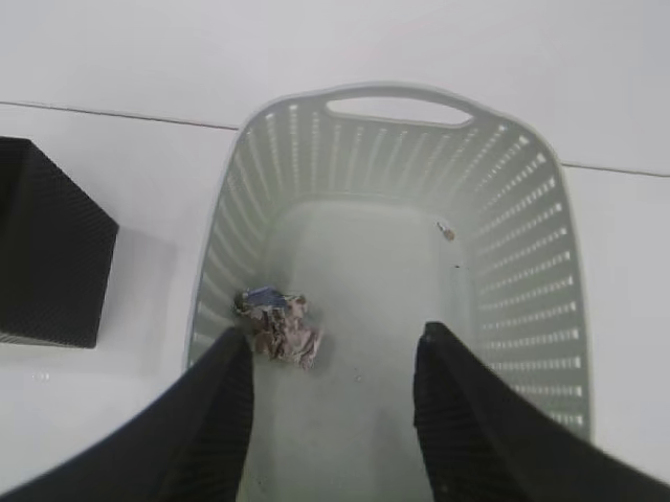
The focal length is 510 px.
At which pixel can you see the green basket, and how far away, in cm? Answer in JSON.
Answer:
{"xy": [522, 303], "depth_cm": 25.5}

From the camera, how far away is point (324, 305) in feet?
0.956

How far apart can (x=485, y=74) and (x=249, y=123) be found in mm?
194

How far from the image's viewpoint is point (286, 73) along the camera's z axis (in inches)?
13.15

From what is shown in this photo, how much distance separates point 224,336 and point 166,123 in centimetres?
23.9

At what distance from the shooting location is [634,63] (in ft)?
1.181

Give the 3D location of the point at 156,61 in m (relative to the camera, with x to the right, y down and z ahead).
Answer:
(-0.114, -0.108, 0.328)

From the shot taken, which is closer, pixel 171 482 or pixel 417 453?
pixel 171 482

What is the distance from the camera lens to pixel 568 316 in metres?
0.220

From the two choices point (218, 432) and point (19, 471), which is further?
point (19, 471)

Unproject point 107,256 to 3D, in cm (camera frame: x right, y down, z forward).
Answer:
(-12.5, 1.4, 28.2)

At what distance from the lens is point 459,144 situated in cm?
25.6

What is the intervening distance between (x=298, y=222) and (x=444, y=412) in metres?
0.214

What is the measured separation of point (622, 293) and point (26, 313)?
31.1cm

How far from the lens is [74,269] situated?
24.2 centimetres

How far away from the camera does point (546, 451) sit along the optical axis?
0.070 metres

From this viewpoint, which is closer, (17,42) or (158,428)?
(158,428)

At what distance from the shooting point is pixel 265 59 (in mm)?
336
